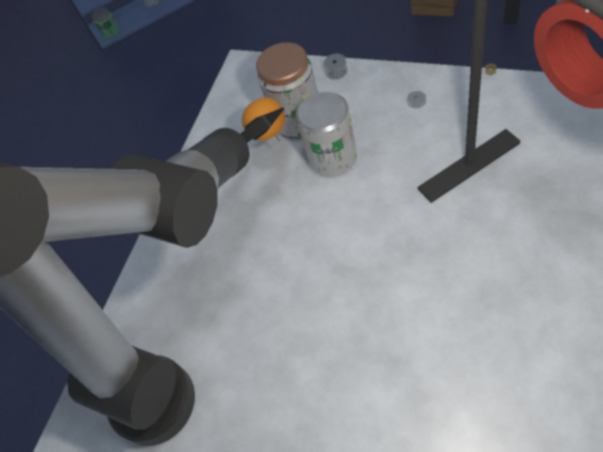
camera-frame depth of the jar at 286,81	829mm
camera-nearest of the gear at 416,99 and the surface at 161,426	the surface at 161,426
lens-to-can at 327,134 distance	798mm
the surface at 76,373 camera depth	586mm
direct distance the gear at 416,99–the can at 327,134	212mm
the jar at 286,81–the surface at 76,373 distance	472mm
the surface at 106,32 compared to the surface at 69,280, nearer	the surface at 69,280
